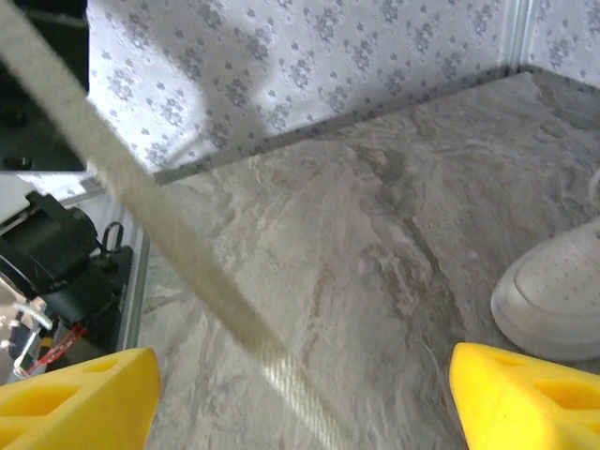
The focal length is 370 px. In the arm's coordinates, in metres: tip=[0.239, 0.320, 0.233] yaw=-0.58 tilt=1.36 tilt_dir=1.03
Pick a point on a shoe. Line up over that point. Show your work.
Shoe: at (547, 295)
Where the gripper would land: below the picture
Offset right in the picture ≈ 0.155 m
Offset up in the picture ≈ 0.128 m
Picture right, in the arm's axes = (cos(yaw), sin(yaw)) = (cos(-0.58), sin(-0.58)) = (0.836, -0.548)
Picture up, in the arm's axes = (-sin(yaw), cos(yaw)) = (0.548, 0.836)
Move = offset right × picture right + offset up × picture up = 0.155 × (0.836, -0.548) + 0.128 × (0.548, 0.836) = (0.200, 0.022) m
Goal = tip + move = (0.239, 0.320) + (0.200, 0.022) = (0.439, 0.342) m
Length of the move = √(0.200² + 0.022²) = 0.201 m
Already lined up (within 0.02 m)? 0.201 ≥ 0.02, so no
